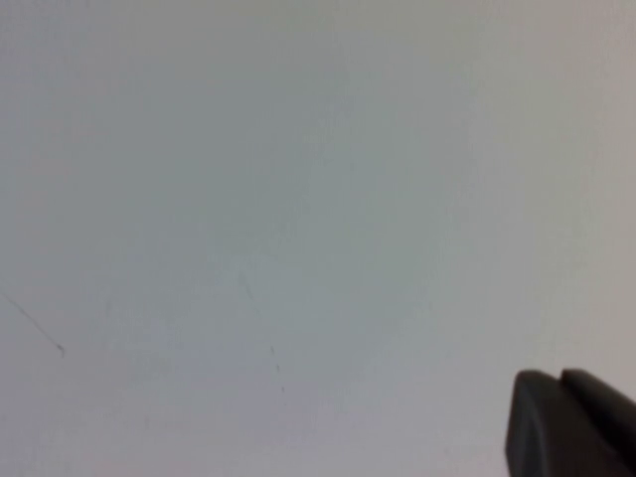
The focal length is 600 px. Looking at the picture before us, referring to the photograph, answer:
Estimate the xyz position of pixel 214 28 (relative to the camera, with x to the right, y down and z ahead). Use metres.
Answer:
(-0.086, -0.189, 0.512)

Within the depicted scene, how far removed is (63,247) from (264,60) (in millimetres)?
246

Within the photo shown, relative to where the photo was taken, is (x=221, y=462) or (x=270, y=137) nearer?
(x=270, y=137)

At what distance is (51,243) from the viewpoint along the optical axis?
0.546 m

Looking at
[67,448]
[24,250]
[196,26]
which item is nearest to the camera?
[196,26]

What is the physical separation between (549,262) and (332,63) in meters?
0.270

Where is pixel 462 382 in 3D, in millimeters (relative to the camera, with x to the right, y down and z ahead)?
(142, 126, 585)

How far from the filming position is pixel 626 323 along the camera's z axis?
58.1 centimetres

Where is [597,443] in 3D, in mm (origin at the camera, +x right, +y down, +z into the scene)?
(41, 28, 88)

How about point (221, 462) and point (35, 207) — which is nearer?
point (35, 207)

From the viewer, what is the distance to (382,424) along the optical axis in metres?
0.592

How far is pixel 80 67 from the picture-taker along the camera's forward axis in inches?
20.26

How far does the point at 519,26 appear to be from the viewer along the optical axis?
0.521 m

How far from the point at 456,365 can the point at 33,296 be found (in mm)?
400

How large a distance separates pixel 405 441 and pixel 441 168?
0.881 feet

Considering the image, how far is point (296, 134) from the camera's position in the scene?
0.532 m

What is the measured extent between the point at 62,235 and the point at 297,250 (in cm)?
21.1

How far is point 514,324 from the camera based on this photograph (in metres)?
0.576

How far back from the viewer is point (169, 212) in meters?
0.542

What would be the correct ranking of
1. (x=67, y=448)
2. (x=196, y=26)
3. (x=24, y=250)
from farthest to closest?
(x=67, y=448), (x=24, y=250), (x=196, y=26)

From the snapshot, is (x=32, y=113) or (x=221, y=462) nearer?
(x=32, y=113)

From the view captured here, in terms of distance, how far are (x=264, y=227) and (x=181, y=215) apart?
7.5 cm

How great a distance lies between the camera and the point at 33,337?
56.1 cm
